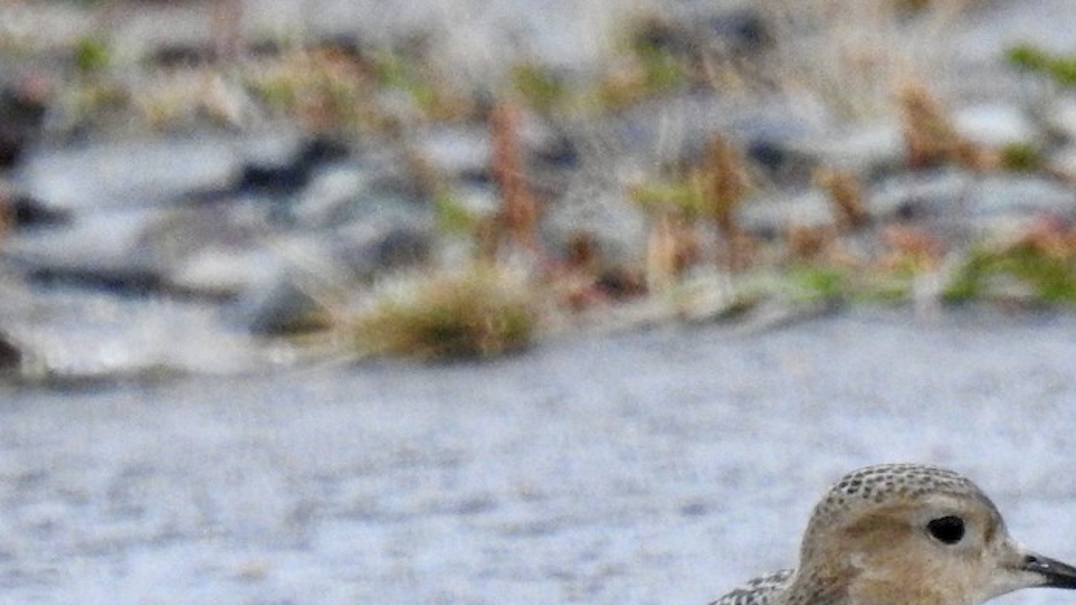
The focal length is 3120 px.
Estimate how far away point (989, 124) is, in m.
12.42
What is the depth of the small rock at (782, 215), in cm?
1189.8
